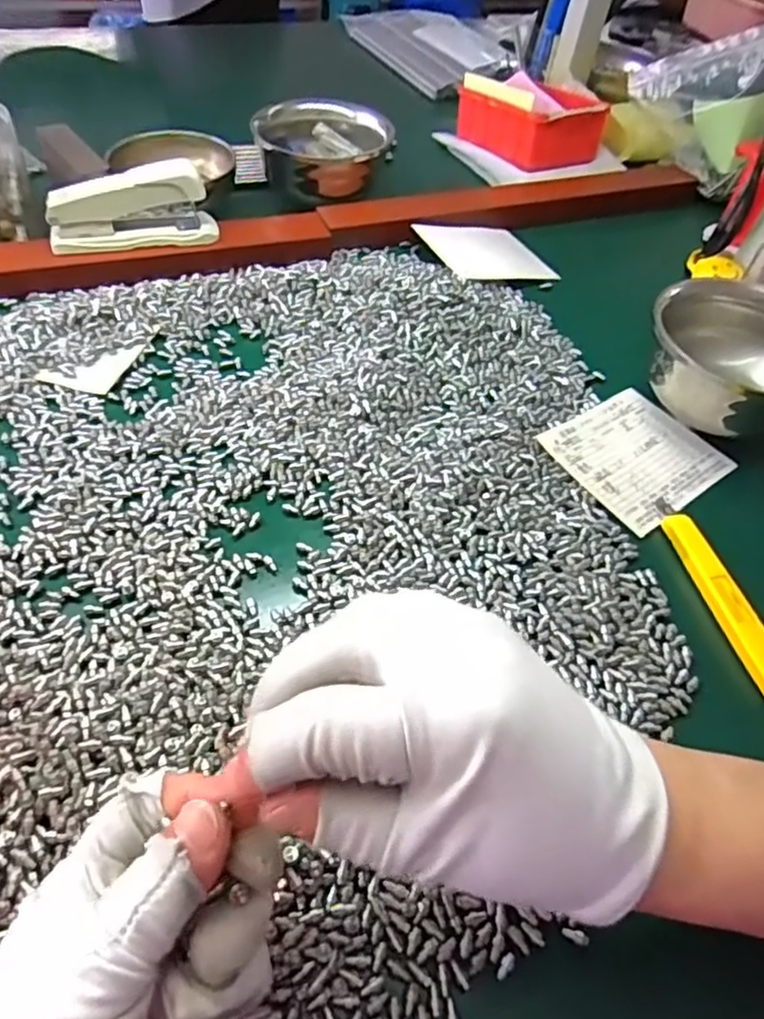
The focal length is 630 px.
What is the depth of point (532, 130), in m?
0.639
